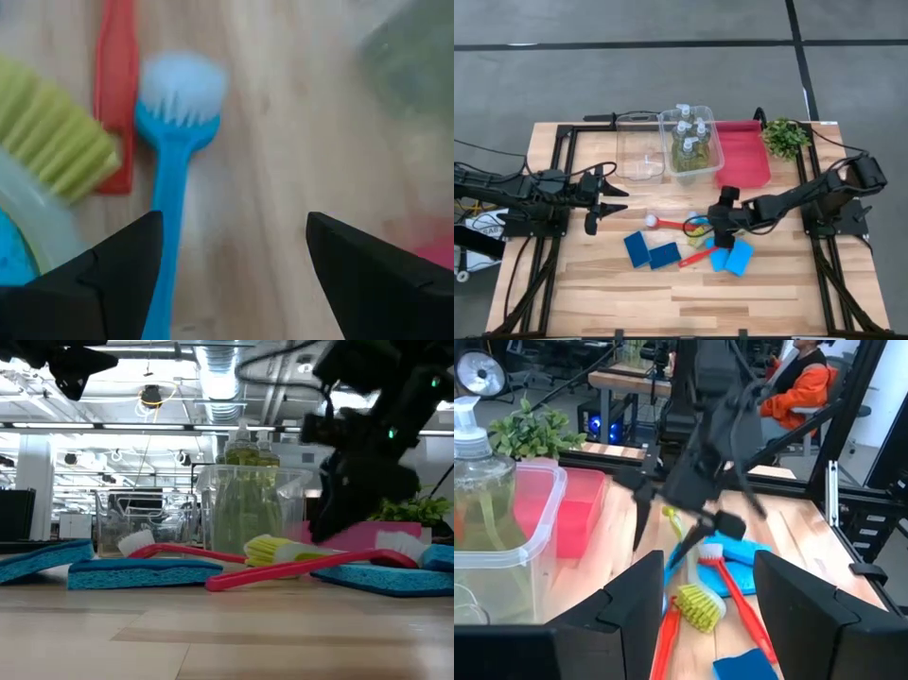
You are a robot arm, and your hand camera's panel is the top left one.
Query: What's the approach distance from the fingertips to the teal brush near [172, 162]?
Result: 4.7 centimeters from the fingertips.
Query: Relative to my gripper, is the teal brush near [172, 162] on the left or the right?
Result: For the teal brush near [172, 162], it's left.
